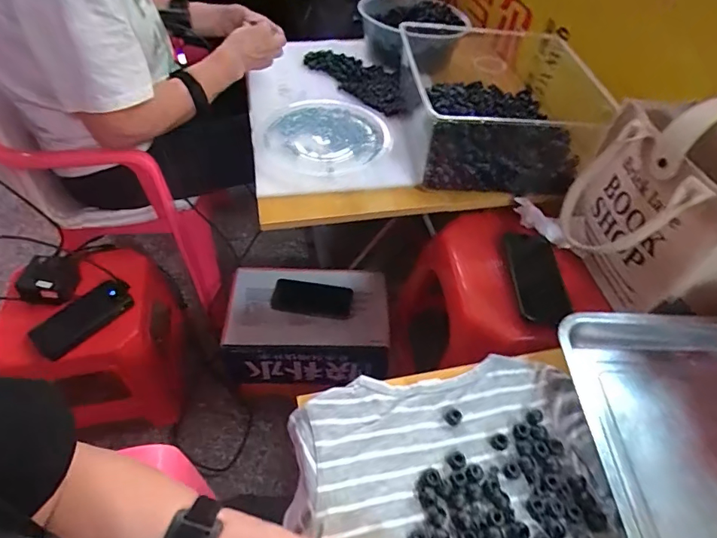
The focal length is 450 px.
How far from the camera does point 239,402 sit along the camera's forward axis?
3.230ft

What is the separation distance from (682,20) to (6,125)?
5.853 feet

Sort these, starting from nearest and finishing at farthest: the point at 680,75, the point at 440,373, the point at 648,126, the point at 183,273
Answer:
the point at 440,373 → the point at 648,126 → the point at 183,273 → the point at 680,75

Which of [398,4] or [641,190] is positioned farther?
[398,4]

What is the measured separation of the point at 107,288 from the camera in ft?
2.648

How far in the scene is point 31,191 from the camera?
0.766 metres

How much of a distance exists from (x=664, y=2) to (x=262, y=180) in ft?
4.652

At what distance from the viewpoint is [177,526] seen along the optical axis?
33.3 centimetres

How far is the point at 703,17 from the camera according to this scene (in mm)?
1375

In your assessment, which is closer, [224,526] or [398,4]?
[224,526]

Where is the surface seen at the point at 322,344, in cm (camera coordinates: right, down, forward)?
(-7.1, 15.0, 89.3)

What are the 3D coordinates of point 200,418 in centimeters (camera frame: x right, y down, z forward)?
(-33.7, 31.9, 96.0)

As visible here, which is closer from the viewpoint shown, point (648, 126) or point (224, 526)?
point (224, 526)

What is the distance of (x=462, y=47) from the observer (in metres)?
0.966

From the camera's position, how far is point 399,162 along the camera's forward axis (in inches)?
29.71

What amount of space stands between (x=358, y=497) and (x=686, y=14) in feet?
5.629

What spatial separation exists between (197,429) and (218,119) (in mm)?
634

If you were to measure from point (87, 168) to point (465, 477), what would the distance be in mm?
752

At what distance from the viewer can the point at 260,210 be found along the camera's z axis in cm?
68.2

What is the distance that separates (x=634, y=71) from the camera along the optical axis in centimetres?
146.8

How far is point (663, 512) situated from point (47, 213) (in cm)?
97.6

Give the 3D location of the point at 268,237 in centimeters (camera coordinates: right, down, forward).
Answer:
(-24.7, -8.6, 123.3)

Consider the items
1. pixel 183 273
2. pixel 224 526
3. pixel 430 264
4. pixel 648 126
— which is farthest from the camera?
pixel 183 273
